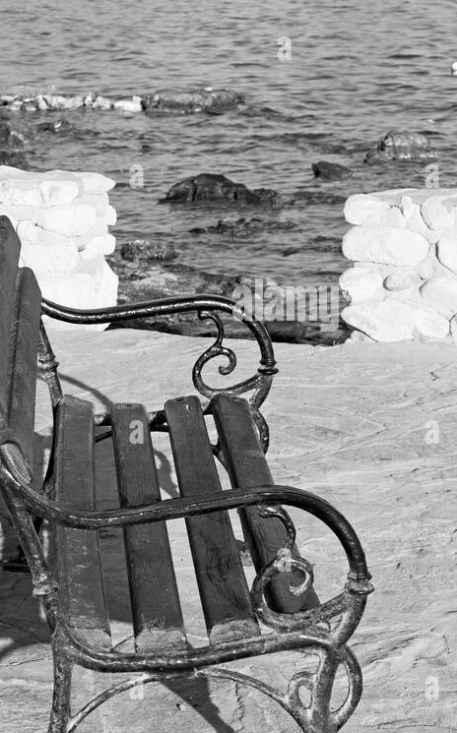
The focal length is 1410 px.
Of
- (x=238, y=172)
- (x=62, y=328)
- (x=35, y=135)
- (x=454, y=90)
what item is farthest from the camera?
(x=454, y=90)

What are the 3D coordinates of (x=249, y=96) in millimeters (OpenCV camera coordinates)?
(441, -5618, 29400)

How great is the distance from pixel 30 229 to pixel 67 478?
4.03 metres

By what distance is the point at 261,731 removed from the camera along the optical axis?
3602mm

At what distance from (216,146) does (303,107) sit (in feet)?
14.9

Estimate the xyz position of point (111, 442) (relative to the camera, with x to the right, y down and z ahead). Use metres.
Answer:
(-0.40, 0.26, 4.86)

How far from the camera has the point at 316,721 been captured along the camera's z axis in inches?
122

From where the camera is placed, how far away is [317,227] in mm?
16969

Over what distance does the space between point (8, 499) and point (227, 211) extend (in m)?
14.9

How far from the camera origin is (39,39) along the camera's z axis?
42.3 metres

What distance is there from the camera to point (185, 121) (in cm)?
2677

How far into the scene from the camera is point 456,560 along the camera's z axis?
4.50m

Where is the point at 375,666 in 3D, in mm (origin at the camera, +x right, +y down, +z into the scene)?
(401, 818, 3850)

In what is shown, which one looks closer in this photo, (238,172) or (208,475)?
(208,475)

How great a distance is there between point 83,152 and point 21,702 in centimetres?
2055

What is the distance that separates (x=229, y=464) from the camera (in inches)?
159

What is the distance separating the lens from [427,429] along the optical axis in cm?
564

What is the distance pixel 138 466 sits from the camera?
13.1 feet

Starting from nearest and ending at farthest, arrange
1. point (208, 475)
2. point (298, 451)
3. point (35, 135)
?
1. point (208, 475)
2. point (298, 451)
3. point (35, 135)

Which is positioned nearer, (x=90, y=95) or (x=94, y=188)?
(x=94, y=188)

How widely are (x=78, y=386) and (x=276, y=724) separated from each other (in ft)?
9.68

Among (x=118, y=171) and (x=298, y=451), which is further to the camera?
(x=118, y=171)

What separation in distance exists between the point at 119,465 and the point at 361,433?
1837 millimetres
